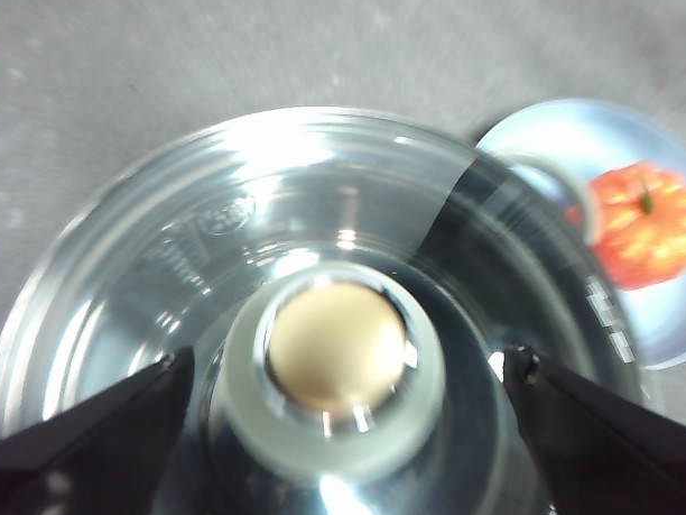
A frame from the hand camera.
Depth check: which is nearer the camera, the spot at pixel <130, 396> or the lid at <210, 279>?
the spot at pixel <130, 396>
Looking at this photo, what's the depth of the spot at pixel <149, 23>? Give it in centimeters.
approximately 41.5 cm
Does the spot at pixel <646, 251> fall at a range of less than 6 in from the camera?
nope
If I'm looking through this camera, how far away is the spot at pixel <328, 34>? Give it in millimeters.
approximately 421 mm
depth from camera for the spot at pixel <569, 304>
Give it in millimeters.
approximately 205 mm
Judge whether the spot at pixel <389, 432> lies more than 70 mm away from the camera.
yep
